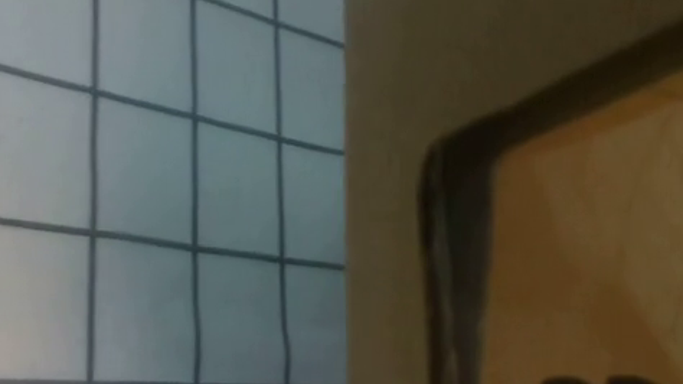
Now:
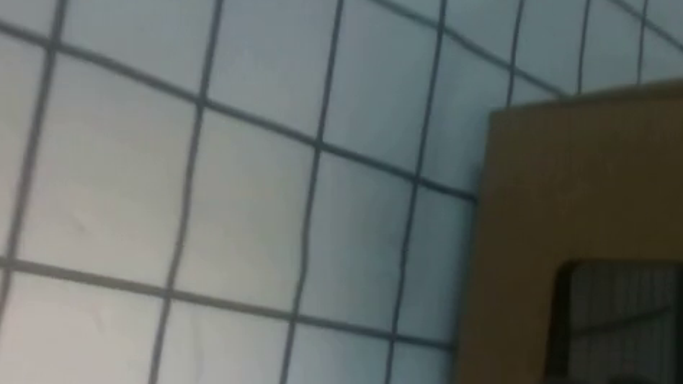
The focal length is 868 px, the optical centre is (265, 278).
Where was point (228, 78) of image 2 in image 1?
[217, 232]
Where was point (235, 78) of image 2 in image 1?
[222, 230]
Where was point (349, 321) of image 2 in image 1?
out of view
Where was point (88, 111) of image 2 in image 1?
[129, 275]
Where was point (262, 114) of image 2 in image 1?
[245, 251]
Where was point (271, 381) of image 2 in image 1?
out of view
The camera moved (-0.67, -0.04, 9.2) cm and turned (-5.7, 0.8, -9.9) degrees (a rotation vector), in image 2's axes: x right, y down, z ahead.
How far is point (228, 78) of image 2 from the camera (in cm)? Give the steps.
Match in image 1: (217, 232)
Lens distortion: small
Without the rotation = (217, 232) rotated by (5.7, -0.8, 9.9) degrees = (221, 136)
Shift in y = 136 − 78 = 58 px
Pixels from centre = 136 − 278 = -142 px
Depth = (focal length × move down − pixels from centre × move ahead) / shift = (868 × (-0.04) − (-142) × 9.2) / 58 = (-34.72 − (-1306.4)) / 58 = 1271.68 / 58 = 21.9 cm
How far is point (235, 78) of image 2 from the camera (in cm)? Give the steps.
Match in image 1: (222, 230)
Lens distortion: small
Without the rotation = (222, 230) rotated by (5.7, -0.8, 9.9) degrees = (226, 135)
Shift in y = 135 − 78 = 57 px
Pixels from centre = 135 − 278 = -143 px
Depth = (focal length × move down − pixels from centre × move ahead) / shift = (868 × (-0.04) − (-143) × 9.2) / 57 = (-34.72 − (-1315.6)) / 57 = 1280.88 / 57 = 22.5 cm
